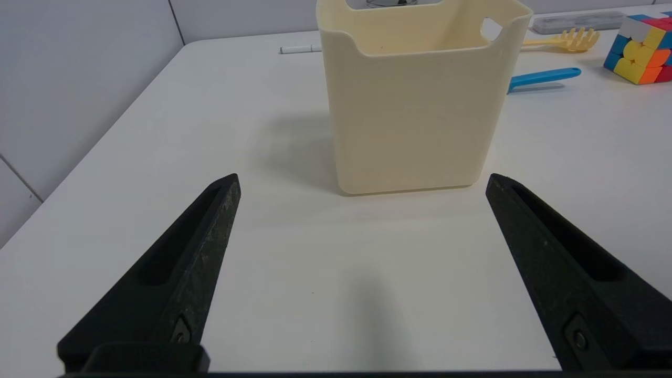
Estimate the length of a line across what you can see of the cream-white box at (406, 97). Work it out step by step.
True size ≈ 11.5 cm
Opposite edges: (328, 97), (505, 97)
Size in pixels = 505 − 328 = 177 px
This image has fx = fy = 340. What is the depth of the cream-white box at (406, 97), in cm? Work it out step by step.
Depth = focal length × true size ÷ size in pixels = 340 × 11.5 ÷ 177 = 22.1 cm
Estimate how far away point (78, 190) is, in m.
0.303
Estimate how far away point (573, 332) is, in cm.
7.9
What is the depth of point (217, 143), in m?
0.344
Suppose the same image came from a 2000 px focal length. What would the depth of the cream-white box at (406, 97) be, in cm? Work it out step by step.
Depth = focal length × true size ÷ size in pixels = 2000 × 11.5 ÷ 177 = 129.9 cm
